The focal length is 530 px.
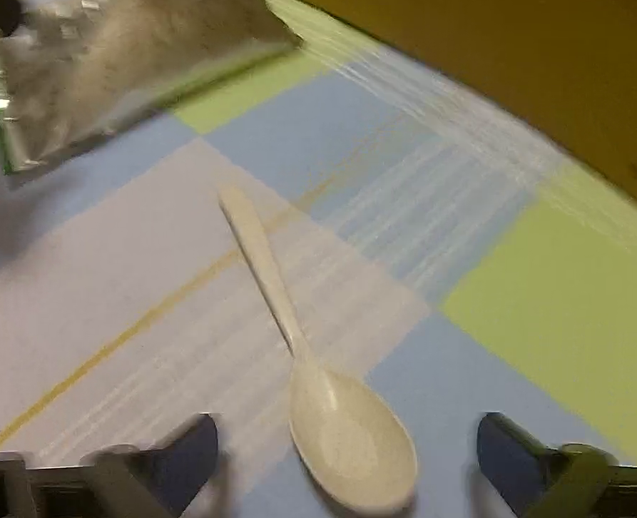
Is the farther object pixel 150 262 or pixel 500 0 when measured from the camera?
pixel 500 0

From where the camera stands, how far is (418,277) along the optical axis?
220mm

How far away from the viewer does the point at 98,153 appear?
0.834 ft

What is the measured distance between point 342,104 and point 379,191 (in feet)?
0.227

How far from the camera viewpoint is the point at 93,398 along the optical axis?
176 millimetres

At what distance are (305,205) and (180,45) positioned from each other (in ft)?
0.385

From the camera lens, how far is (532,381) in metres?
0.192

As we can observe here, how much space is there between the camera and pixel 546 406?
0.186 meters

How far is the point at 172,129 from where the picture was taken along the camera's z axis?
26.7 cm

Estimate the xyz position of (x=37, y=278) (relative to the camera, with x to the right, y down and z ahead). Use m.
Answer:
(-0.120, 0.007, 0.206)

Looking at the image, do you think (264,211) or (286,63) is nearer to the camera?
(264,211)

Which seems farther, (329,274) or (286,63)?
(286,63)

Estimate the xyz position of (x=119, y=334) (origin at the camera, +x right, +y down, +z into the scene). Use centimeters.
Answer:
(-7.6, 2.8, 19.3)

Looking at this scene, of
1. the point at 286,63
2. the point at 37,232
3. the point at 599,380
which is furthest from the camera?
the point at 286,63

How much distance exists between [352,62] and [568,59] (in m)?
0.132

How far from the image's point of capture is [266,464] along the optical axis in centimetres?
16.7

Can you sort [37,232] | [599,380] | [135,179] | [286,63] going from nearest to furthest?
[599,380] < [37,232] < [135,179] < [286,63]

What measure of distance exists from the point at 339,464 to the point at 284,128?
18.3 cm

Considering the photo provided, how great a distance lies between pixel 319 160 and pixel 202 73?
0.087 meters

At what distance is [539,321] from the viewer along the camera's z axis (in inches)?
8.26

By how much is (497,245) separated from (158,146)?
0.172 m

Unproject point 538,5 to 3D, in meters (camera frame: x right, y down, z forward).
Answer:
(0.112, -0.133, 0.237)

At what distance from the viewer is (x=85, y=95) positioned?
9.56 inches
